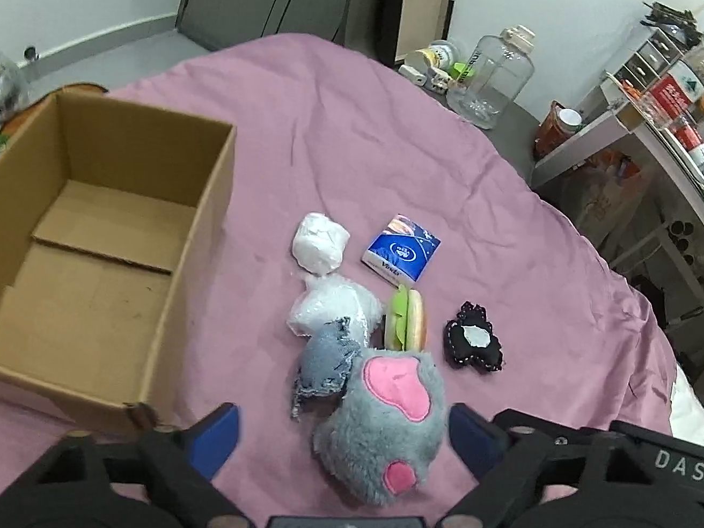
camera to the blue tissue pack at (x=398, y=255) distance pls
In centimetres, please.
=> Around 34.7 centimetres.
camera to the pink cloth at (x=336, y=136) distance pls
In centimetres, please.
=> Around 41.8 centimetres.
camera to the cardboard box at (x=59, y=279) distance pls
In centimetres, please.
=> Around 23.4 centimetres.
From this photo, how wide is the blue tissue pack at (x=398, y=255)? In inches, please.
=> Maybe 2.0 inches.
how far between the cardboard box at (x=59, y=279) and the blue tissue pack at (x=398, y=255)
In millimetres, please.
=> Looks like 279 millimetres.
